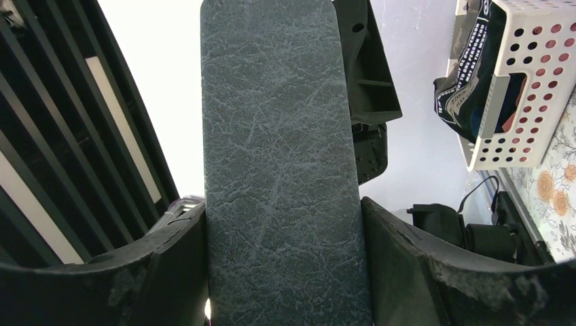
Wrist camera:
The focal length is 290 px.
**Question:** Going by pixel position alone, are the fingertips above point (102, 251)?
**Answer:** Yep.

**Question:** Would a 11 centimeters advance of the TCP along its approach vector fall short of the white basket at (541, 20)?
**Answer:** Yep.

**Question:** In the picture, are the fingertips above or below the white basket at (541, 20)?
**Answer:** Below.

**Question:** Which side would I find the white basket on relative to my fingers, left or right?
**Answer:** Right.

